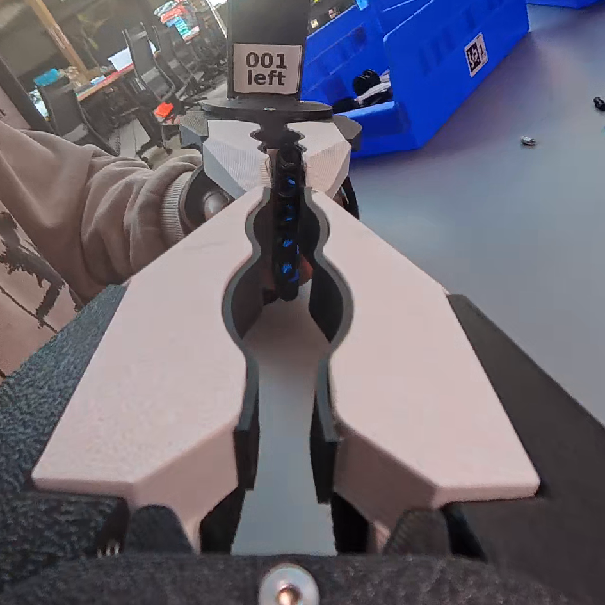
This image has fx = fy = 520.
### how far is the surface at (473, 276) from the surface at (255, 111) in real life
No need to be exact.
roughly 15 centimeters

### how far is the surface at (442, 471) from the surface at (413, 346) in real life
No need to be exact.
roughly 2 centimeters

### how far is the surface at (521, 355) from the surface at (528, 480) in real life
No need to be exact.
roughly 2 centimeters

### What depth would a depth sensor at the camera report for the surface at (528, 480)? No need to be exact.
roughly 7 centimeters

